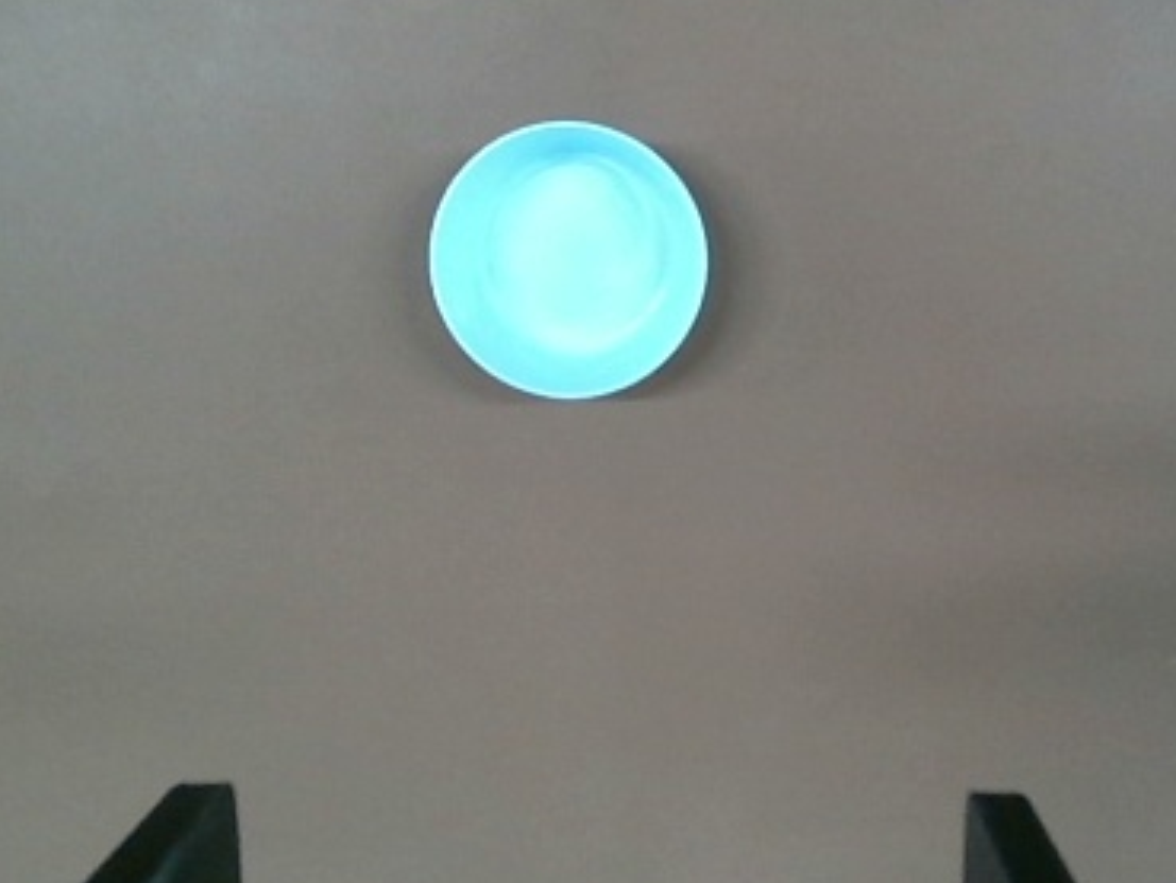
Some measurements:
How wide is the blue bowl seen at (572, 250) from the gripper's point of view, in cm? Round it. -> Approximately 12 centimeters.
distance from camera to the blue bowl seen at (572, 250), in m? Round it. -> Approximately 0.57 meters.
